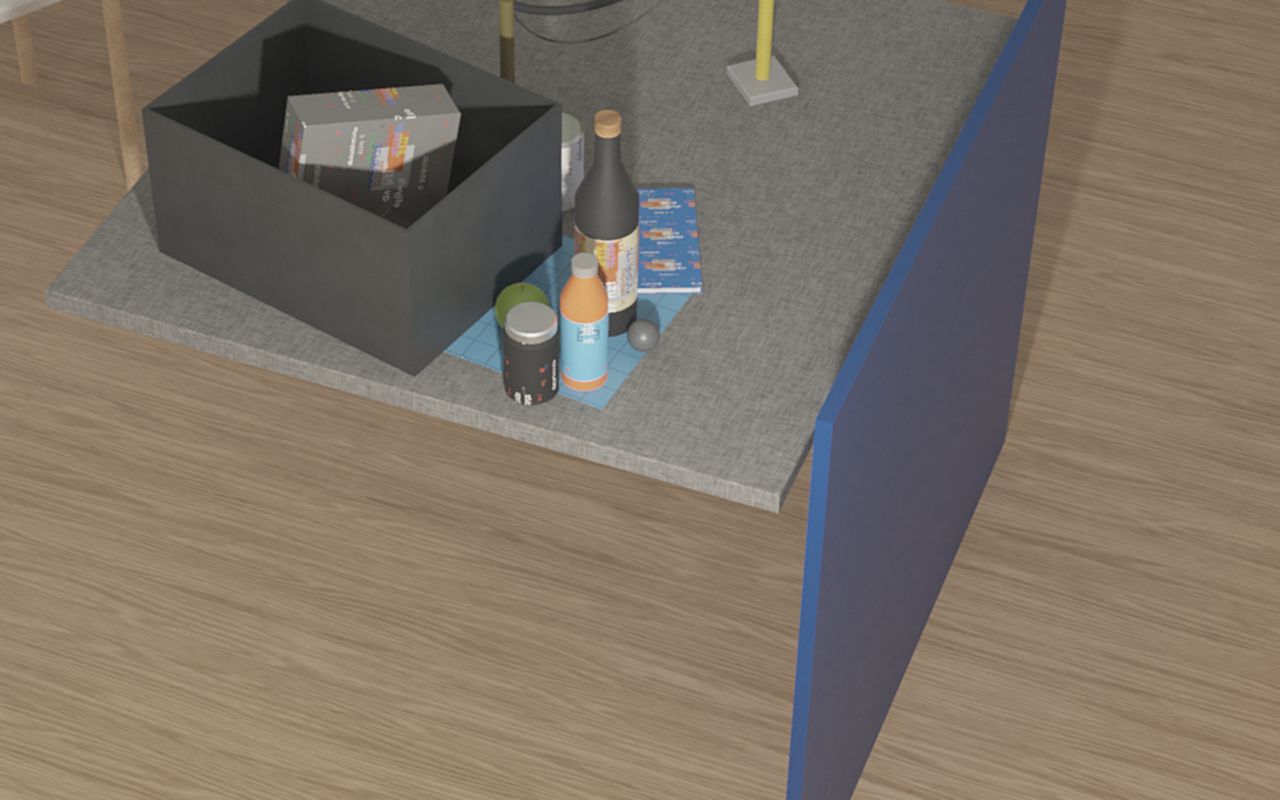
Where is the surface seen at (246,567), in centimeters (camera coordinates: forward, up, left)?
(426.9, -24.9, 58.4)

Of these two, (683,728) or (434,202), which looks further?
(683,728)

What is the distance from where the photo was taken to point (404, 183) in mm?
3469

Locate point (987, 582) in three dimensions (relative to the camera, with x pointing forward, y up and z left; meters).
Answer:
(4.270, -0.271, -0.516)

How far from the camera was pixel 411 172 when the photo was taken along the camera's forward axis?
11.357 ft

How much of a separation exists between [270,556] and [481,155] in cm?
96.1

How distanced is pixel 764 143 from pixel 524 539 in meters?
0.857

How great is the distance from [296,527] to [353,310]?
99.4 centimetres

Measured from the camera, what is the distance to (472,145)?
3572mm

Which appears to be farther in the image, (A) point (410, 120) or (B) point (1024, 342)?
(B) point (1024, 342)

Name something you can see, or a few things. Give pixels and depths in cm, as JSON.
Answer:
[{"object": "box", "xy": [373, 145], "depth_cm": 341.1}, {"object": "bottle", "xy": [610, 222], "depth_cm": 334.2}]

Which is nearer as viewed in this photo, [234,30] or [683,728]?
[683,728]

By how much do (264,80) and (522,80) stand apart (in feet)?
1.300

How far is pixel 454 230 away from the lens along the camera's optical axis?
10.970ft

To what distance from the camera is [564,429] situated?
10.969ft

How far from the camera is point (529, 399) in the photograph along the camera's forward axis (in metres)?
3.358

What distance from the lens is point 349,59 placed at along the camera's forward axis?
3.616 m

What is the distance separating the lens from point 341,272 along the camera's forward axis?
337.1 centimetres
